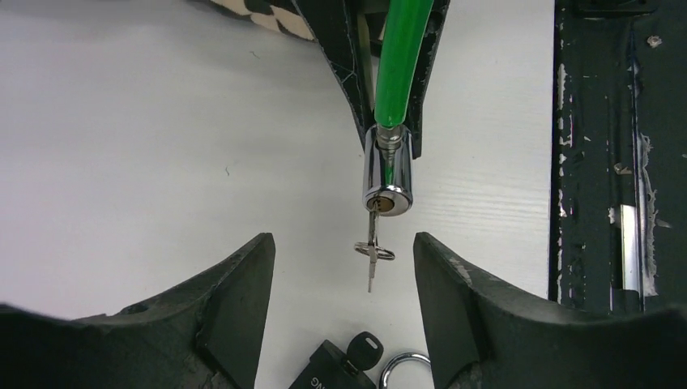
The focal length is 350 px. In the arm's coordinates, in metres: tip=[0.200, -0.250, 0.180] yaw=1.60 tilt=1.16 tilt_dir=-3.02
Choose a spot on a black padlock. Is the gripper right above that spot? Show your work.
Black padlock: at (334, 370)
Going straight down, the gripper lands at: (384, 266)
Error right in the image: about -0.037 m
Error up in the image: about -0.080 m
Image right, in the arm's axes = (cos(yaw), sin(yaw)) = (cos(1.60), sin(1.60)) = (-0.029, 1.000)
Image up, in the arm's axes = (-sin(yaw), cos(yaw)) = (-1.000, -0.029)
Move = error right * image right + error up * image up = -0.037 * (-0.029, 1.000) + (-0.080) * (-1.000, -0.029) = (0.081, -0.035) m
Target = tip + move = (0.200, -0.250) + (0.081, -0.035) = (0.281, -0.285) m
Length of the move = sqrt(0.081^2 + (-0.035)^2) = 0.088 m
Lined up (within 0.02 m)? 0.088 >= 0.02, so no
